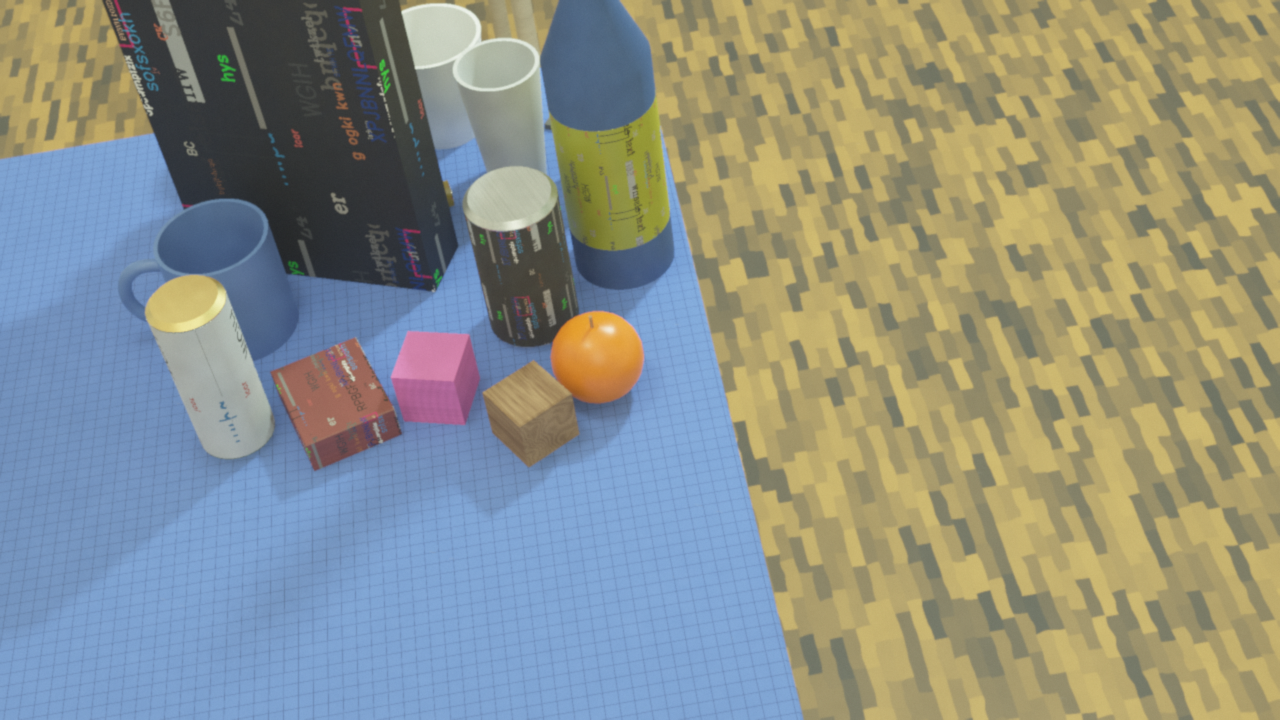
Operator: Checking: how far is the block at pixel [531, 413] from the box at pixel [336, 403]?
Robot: 14.6 centimetres.
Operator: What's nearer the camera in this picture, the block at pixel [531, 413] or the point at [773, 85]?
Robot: The block at pixel [531, 413].
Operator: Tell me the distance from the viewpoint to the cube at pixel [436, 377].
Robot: 116.3 centimetres.
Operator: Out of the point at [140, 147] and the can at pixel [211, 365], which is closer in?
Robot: The can at pixel [211, 365].
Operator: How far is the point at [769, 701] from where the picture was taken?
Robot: 101.2 centimetres.
